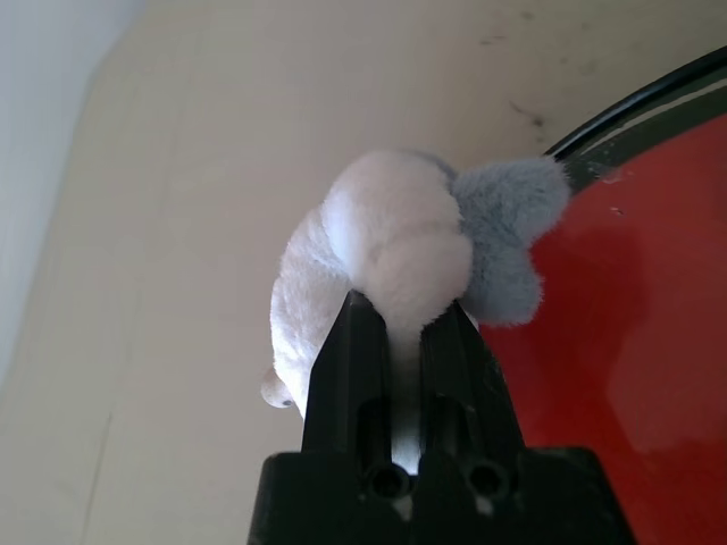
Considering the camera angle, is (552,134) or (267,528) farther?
(552,134)

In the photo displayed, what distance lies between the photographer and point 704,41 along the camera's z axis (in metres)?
0.136

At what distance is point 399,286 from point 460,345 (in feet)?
0.069

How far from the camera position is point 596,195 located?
0.454ft

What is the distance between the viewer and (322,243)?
141 millimetres

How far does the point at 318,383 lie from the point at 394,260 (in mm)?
37

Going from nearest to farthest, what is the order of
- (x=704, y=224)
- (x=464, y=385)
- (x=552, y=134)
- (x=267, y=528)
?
(x=267, y=528) < (x=464, y=385) < (x=704, y=224) < (x=552, y=134)

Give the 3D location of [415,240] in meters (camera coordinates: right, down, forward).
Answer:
(0.013, -0.008, 0.109)

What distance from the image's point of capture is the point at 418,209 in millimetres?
113

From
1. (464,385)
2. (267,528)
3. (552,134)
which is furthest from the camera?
(552,134)

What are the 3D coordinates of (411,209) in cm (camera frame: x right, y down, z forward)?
(1.2, -1.6, 11.3)

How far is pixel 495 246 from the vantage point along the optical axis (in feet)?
0.371

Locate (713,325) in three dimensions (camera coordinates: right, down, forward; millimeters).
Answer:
(88, 13, 111)

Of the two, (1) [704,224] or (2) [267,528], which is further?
(1) [704,224]

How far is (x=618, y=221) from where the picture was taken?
0.132 m

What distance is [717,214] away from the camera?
0.116 meters

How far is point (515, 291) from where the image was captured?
112 millimetres

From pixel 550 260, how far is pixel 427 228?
0.180 ft

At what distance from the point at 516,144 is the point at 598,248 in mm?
58

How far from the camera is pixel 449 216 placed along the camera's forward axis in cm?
11.2

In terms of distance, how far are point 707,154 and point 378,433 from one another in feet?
0.384
